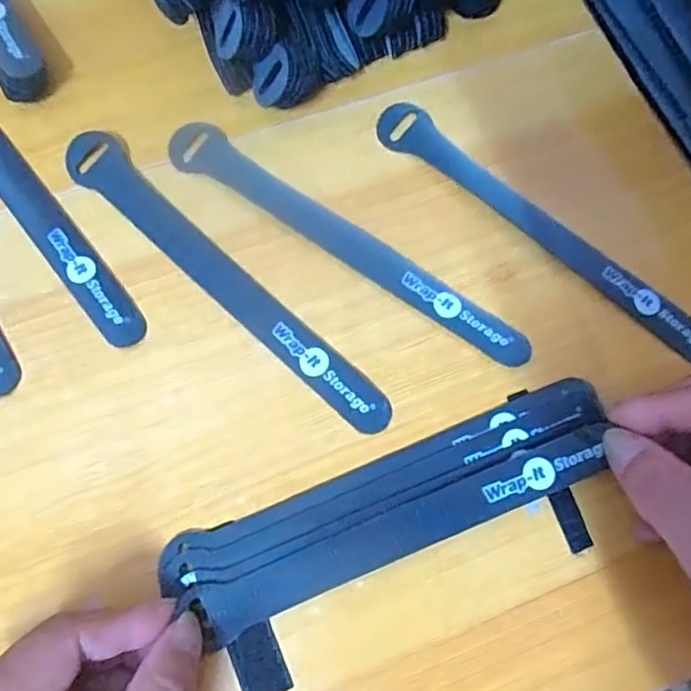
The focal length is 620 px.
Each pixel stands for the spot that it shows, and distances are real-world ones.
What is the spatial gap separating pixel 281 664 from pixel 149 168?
9.15 inches

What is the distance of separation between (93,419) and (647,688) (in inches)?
10.15

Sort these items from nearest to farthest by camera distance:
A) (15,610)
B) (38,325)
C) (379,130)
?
(15,610)
(38,325)
(379,130)

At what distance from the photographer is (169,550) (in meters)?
0.26

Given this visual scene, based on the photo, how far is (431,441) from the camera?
27.4 cm

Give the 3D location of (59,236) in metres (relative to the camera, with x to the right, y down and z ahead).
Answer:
(-0.134, -0.051, 0.290)

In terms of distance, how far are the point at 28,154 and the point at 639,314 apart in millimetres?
302

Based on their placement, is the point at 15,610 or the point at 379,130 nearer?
the point at 15,610

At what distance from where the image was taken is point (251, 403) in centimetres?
27.8

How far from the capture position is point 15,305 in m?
0.28

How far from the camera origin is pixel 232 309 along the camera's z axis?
0.28 meters

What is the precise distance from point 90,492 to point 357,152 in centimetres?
20.2

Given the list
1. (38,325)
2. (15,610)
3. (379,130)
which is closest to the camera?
(15,610)

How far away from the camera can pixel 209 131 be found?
1.010 feet

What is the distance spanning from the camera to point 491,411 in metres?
0.28

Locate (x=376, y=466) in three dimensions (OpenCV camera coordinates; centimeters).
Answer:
(1.4, 5.3, 27.1)

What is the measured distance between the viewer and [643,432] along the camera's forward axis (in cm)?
24.1

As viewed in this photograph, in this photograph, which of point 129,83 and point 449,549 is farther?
point 129,83

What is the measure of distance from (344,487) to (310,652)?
0.07 meters

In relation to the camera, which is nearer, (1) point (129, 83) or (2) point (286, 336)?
(2) point (286, 336)

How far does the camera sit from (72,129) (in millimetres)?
303

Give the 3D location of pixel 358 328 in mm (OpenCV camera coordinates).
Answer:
(6, -8, 287)

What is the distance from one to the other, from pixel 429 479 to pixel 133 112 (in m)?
0.23
